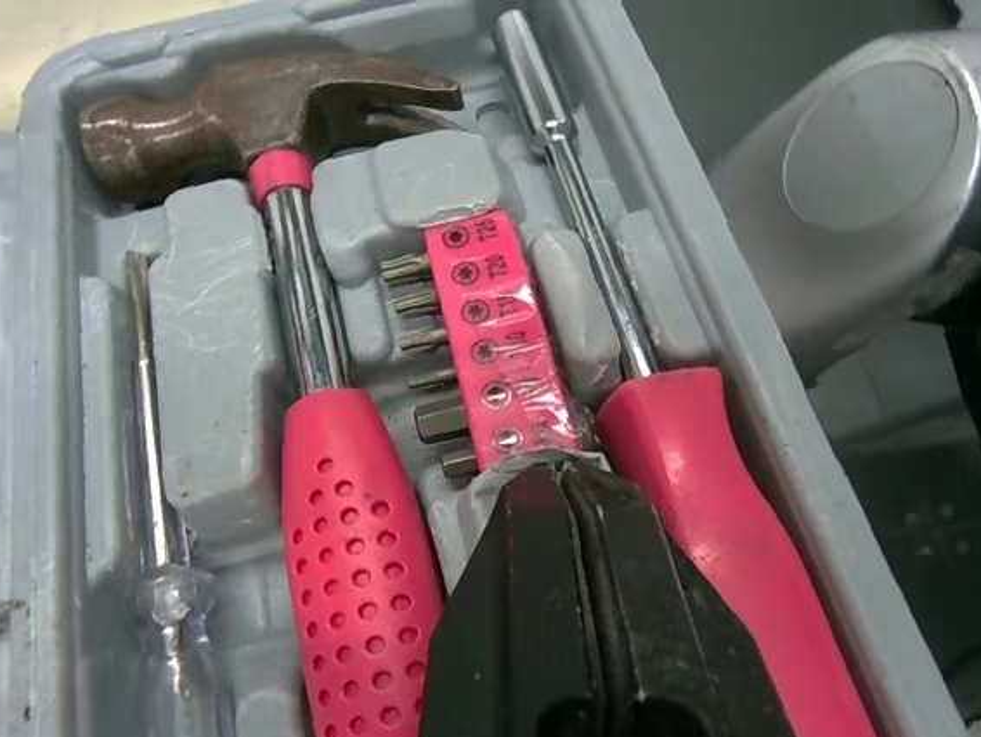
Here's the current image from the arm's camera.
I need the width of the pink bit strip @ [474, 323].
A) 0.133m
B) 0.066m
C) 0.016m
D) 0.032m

C

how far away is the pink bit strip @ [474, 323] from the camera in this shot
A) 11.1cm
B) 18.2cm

A

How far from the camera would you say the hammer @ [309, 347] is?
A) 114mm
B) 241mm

A

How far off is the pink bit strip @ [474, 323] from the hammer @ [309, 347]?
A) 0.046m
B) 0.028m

B

